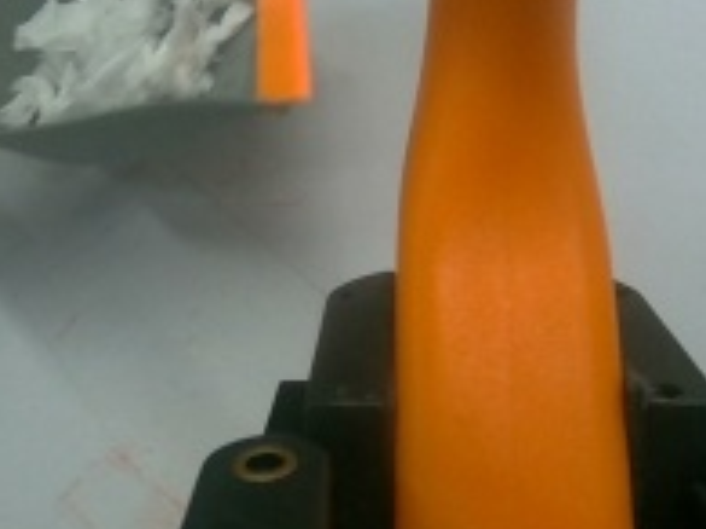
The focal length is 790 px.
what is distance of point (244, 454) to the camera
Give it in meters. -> Around 0.074 m.
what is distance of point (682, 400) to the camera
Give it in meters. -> Around 0.074 m.
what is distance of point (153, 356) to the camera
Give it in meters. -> Around 0.304 m.
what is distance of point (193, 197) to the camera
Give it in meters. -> Around 0.364 m.
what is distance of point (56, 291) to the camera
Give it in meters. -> Around 0.346 m.
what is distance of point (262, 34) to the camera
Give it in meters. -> Around 0.272 m.
